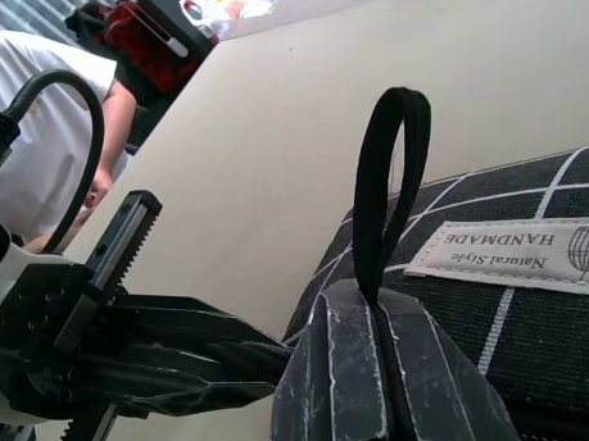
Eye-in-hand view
the spot at x=27, y=49 distance from lens: 105.5 centimeters
camera range to the spot at x=13, y=314: 16.7 centimeters
closer one (the spot at x=380, y=244, the spot at x=421, y=257): the spot at x=380, y=244
